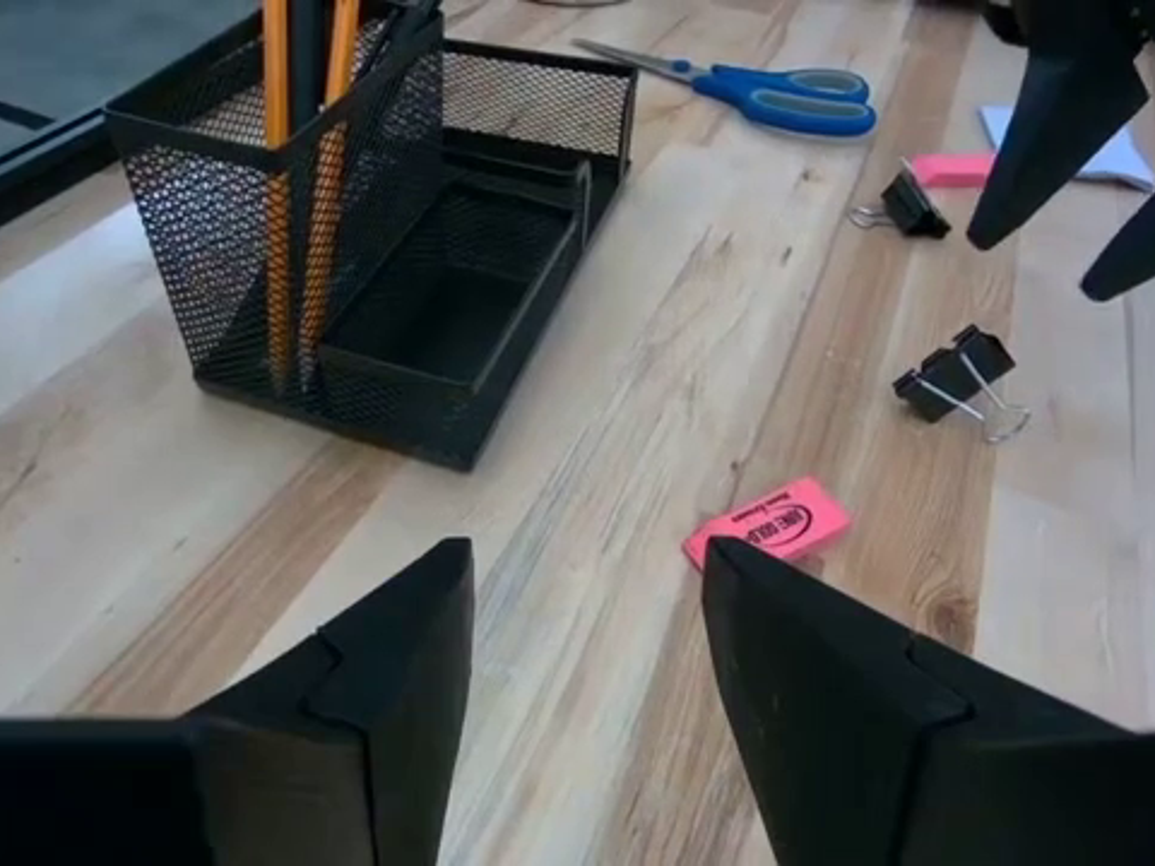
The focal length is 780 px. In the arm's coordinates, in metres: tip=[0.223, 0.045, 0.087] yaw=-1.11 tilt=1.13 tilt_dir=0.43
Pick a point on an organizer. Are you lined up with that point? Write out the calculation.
Organizer: at (472, 143)
Going straight down, the gripper lands at: (535, 827)
Offset right in the image ≈ -0.030 m
Offset up in the image ≈ 0.314 m
Image right, in the arm's axes = (cos(yaw), sin(yaw)) = (cos(-1.11), sin(-1.11)) = (0.445, -0.896)
Image up, in the arm's axes = (-sin(yaw), cos(yaw)) = (0.896, 0.445)
Move = offset right × image right + offset up × image up = -0.030 × (0.445, -0.896) + 0.314 × (0.896, 0.445) = (0.268, 0.167) m
Target = tip + move = (0.223, 0.045) + (0.268, 0.167) = (0.491, 0.212) m
Length of the move = √(0.268² + 0.167²) = 0.316 m
Lined up (within 0.02 m)? 0.316 ≥ 0.02, so no
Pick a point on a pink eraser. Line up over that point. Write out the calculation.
Pink eraser: at (792, 518)
Going straight down, the gripper lands at: (535, 827)
Offset right in the image ≈ 0.079 m
Offset up in the image ≈ 0.087 m
Image right, in the arm's axes = (cos(yaw), sin(yaw)) = (cos(-1.11), sin(-1.11)) = (0.445, -0.896)
Image up, in the arm's axes = (-sin(yaw), cos(yaw)) = (0.896, 0.445)
Move = offset right × image right + offset up × image up = 0.079 × (0.445, -0.896) + 0.087 × (0.896, 0.445) = (0.113, -0.032) m
Target = tip + move = (0.223, 0.045) + (0.113, -0.032) = (0.336, 0.013) m
Length of the move = √(0.113² + (-0.032)²) = 0.117 m
Lined up before moving (within 0.02 m)? 0.117 ≥ 0.02, so no
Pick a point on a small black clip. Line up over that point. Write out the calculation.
Small black clip: at (963, 369)
Going straight down, the gripper lands at: (535, 827)
Offset right in the image ≈ 0.144 m
Offset up in the image ≈ 0.139 m
Image right, in the arm's axes = (cos(yaw), sin(yaw)) = (cos(-1.11), sin(-1.11)) = (0.445, -0.896)
Image up, in the arm's axes = (-sin(yaw), cos(yaw)) = (0.896, 0.445)
Move = offset right × image right + offset up × image up = 0.144 × (0.445, -0.896) + 0.139 × (0.896, 0.445) = (0.189, -0.067) m
Target = tip + move = (0.223, 0.045) + (0.189, -0.067) = (0.412, -0.022) m
Length of the move = √(0.189² + (-0.067)²) = 0.201 m
Lined up before moving (within 0.02 m)? 0.201 ≥ 0.02, so no
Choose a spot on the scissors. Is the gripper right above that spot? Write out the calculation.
Scissors: at (802, 99)
Going straight down, the gripper lands at: (535, 827)
Offset right in the image ≈ 0.147 m
Offset up in the image ≈ 0.369 m
Image right, in the arm's axes = (cos(yaw), sin(yaw)) = (cos(-1.11), sin(-1.11)) = (0.445, -0.896)
Image up, in the arm's axes = (-sin(yaw), cos(yaw)) = (0.896, 0.445)
Move = offset right × image right + offset up × image up = 0.147 × (0.445, -0.896) + 0.369 × (0.896, 0.445) = (0.396, 0.032) m
Target = tip + move = (0.223, 0.045) + (0.396, 0.032) = (0.619, 0.077) m
Length of the move = √(0.396² + 0.032²) = 0.397 m
Lined up (within 0.02 m)? 0.397 ≥ 0.02, so no
